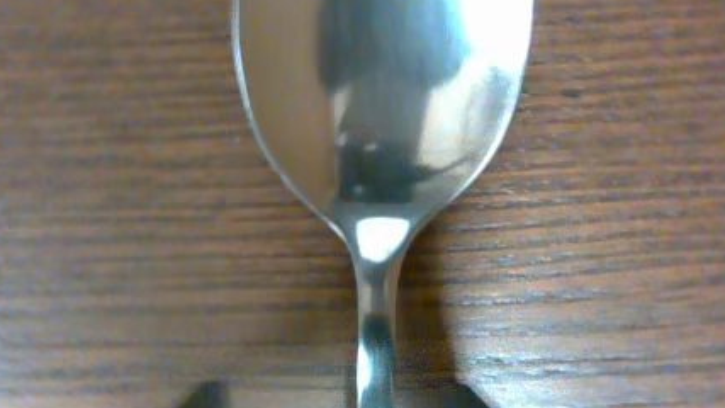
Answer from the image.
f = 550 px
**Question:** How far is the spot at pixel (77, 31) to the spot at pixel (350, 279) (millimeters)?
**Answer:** 60 mm

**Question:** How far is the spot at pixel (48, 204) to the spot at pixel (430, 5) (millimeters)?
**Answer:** 69 mm

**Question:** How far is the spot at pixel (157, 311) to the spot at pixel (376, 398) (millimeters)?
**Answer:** 41 mm

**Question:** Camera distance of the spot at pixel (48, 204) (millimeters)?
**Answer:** 89 mm

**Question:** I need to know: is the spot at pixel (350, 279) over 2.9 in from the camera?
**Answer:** yep

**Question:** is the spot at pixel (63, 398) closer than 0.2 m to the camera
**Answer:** yep

